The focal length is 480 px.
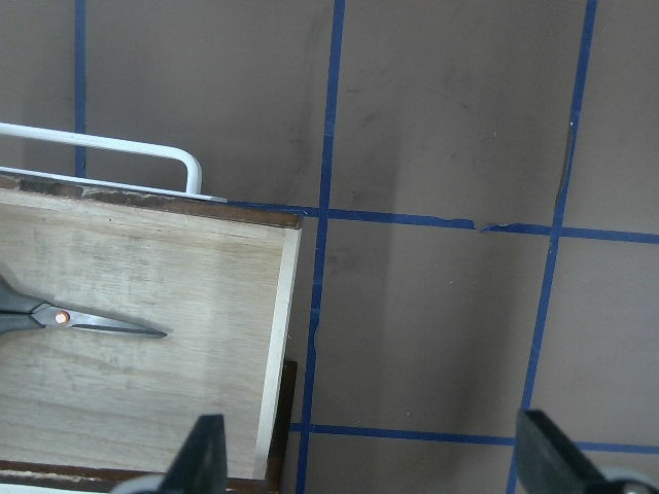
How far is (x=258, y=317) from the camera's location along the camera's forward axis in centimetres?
37.6

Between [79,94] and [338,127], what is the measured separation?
0.828ft

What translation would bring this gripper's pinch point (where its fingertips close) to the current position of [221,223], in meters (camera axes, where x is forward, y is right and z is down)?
(0.156, -0.086, -0.073)

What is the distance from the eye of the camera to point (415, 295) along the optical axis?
1.632ft

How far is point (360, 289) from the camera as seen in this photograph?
1.627 ft

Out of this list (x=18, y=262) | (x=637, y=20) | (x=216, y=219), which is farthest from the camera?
(x=637, y=20)

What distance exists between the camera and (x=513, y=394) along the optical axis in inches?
20.38

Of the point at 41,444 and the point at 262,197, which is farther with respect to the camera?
the point at 262,197

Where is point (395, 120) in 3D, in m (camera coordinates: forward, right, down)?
(0.466, 0.059, -0.121)

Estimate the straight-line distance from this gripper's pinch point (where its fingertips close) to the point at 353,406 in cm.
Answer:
37.8

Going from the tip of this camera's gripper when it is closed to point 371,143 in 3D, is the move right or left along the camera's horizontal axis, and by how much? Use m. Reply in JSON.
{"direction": "right", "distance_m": 0.025}

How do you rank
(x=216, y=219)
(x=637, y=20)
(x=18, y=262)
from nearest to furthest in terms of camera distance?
(x=216, y=219) → (x=18, y=262) → (x=637, y=20)

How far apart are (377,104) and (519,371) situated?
1.047 feet

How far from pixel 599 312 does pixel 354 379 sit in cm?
26.9

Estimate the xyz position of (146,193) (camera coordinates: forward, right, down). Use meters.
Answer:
(0.305, -0.121, -0.032)

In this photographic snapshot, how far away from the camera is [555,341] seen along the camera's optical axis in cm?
50.7

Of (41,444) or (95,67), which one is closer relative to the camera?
(41,444)

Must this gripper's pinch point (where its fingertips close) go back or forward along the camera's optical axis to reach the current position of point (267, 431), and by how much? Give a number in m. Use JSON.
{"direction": "forward", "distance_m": 0.182}

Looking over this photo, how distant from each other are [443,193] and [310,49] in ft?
0.625

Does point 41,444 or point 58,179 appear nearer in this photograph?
point 58,179

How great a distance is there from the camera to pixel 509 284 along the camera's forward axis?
19.53 inches

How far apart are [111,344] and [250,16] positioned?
31.7 cm

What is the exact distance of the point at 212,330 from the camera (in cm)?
37.4

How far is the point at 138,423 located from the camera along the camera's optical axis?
37.7 cm

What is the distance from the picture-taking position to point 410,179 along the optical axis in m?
0.476

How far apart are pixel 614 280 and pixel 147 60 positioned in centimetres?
51.9

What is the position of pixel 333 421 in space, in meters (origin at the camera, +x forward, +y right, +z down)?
(0.522, -0.002, 0.195)
